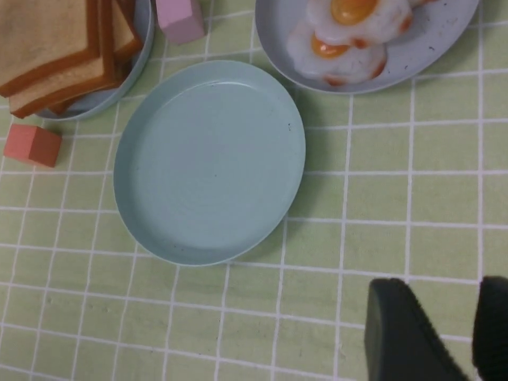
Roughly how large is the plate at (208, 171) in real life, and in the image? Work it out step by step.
True size ≈ 18.5 cm
Edges: (146, 248), (273, 78)
Apparent size = sqrt((273 - 146)^2 + (248 - 78)^2) = 212 px
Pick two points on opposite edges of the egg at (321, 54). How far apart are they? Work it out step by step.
True size ≈ 8.8 cm
Edges: (286, 43), (380, 72)
Apparent size = sqrt((380 - 286)^2 + (72 - 43)^2) = 98 px
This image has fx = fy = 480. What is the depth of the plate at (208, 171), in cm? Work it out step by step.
Depth = focal length * true size / apparent size = 480 * 18.5 / 212 = 41.9 cm
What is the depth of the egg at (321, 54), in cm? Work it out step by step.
Depth = focal length * true size / apparent size = 480 * 8.8 / 98 = 43.1 cm
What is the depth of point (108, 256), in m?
0.454
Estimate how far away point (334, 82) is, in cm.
39.9
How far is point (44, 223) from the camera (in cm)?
49.3
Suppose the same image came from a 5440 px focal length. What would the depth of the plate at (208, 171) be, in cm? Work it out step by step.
Depth = focal length * true size / apparent size = 5440 * 18.5 / 212 = 474.7 cm
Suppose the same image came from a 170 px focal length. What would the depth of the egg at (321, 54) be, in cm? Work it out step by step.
Depth = focal length * true size / apparent size = 170 * 8.8 / 98 = 15.3 cm
